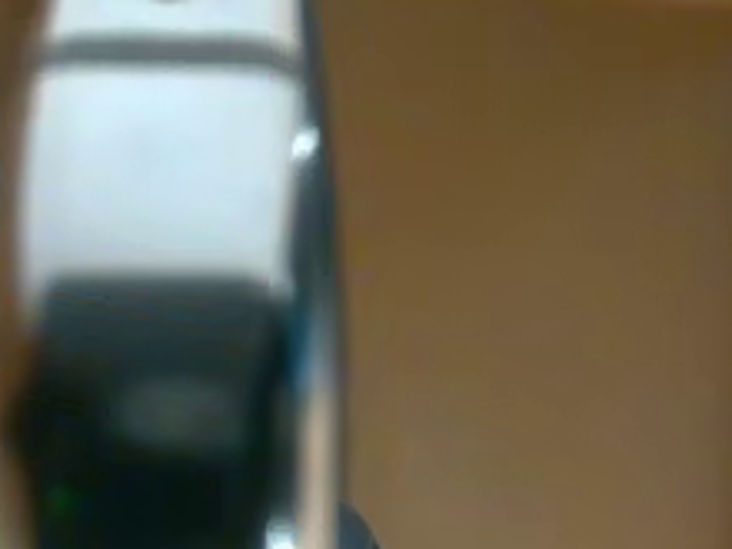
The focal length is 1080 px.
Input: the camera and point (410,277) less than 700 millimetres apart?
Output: no
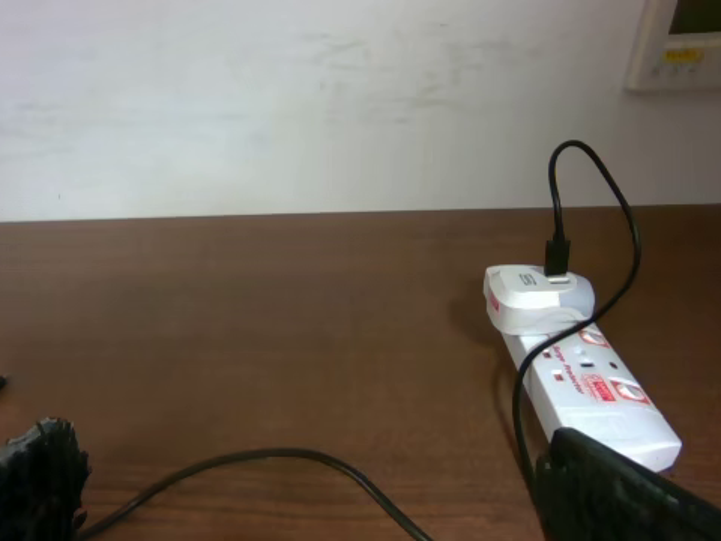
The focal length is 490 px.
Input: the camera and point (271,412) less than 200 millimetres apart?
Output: no
